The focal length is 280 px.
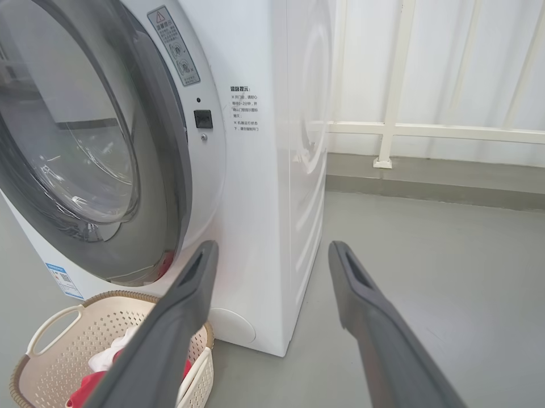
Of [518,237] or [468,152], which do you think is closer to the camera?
[518,237]

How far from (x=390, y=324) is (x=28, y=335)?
0.914 m

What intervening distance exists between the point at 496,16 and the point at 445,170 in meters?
0.581

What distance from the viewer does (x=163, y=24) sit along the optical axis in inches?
12.84

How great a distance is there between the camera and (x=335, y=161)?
4.568 ft

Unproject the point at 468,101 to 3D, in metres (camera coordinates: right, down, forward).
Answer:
(0.813, -0.427, 1.190)

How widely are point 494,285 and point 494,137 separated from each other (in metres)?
0.675

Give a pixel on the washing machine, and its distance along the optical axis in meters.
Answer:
(270,199), 0.370 meters

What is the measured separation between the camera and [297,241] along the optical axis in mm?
535

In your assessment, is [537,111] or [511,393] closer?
[511,393]

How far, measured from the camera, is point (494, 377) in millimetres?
519

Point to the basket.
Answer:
(55,328)

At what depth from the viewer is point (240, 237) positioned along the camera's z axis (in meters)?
0.417

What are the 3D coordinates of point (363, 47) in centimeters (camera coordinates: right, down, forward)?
(37.3, -64.7, 120.5)

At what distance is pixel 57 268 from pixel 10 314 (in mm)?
241

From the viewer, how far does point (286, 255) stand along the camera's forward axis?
0.461 meters

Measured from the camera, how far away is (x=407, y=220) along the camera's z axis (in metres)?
1.038

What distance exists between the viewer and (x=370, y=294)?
0.263ft

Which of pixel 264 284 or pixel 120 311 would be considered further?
pixel 120 311
